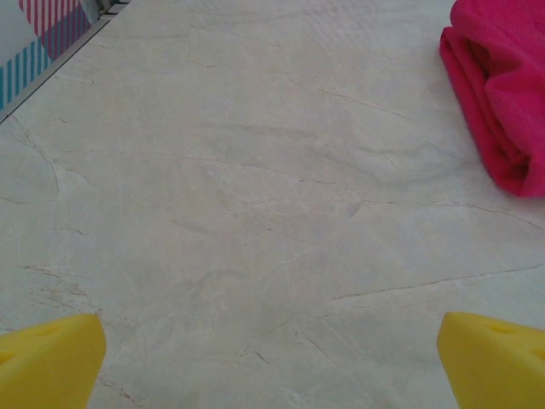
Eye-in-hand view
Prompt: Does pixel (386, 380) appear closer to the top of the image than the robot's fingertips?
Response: no

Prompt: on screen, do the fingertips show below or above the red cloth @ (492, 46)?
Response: below

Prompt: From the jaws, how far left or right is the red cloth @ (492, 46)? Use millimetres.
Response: right 138 mm

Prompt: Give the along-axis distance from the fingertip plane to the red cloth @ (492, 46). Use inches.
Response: 6.2 in

